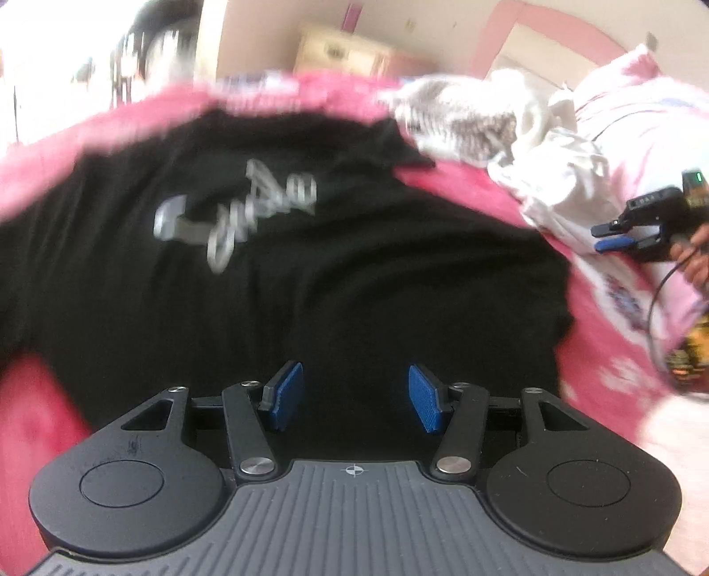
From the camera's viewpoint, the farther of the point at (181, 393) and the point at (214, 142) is the point at (214, 142).
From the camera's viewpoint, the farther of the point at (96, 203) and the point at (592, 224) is the point at (592, 224).
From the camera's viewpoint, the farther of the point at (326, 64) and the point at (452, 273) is the point at (326, 64).
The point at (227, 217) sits 261 millimetres from the camera.
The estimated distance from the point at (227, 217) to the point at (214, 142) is 146 millimetres.
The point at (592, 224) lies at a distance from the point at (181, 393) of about 547 millimetres.
